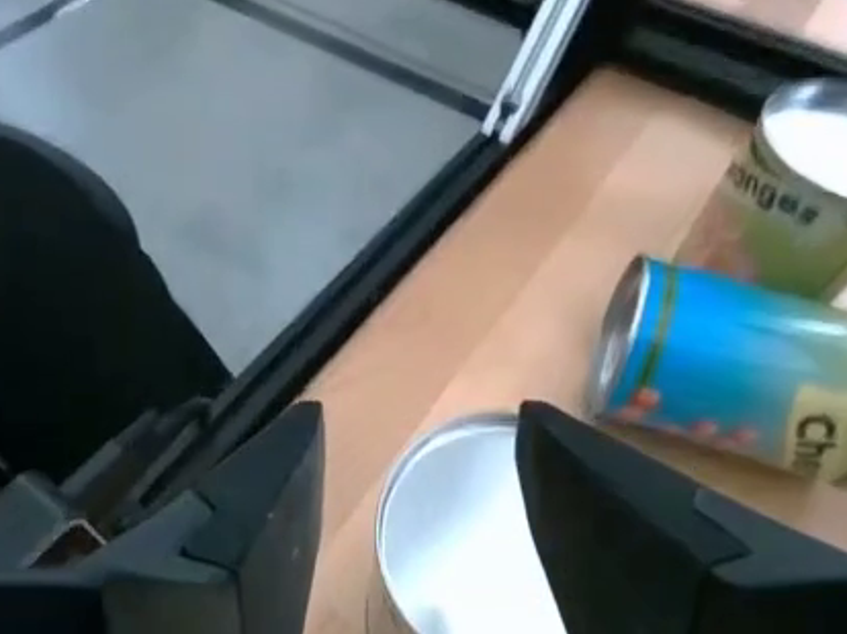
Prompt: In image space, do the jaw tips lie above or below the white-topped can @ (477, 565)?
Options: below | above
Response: above

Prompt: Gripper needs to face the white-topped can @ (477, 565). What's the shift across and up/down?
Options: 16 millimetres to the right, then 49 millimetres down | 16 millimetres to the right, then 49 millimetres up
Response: 16 millimetres to the right, then 49 millimetres down

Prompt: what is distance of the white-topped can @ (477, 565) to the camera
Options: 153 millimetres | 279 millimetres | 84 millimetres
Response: 153 millimetres

